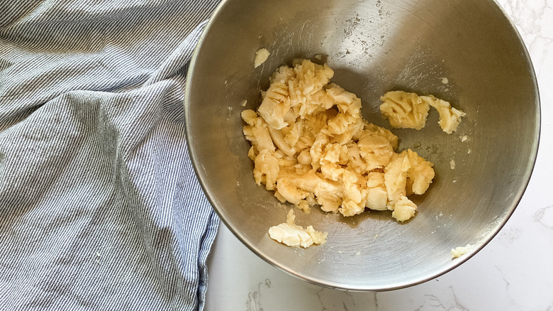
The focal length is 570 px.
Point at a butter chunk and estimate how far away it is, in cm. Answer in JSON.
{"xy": [296, 233], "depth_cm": 40.2}
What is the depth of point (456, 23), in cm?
38.8
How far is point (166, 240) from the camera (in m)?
0.446
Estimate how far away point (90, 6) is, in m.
0.449
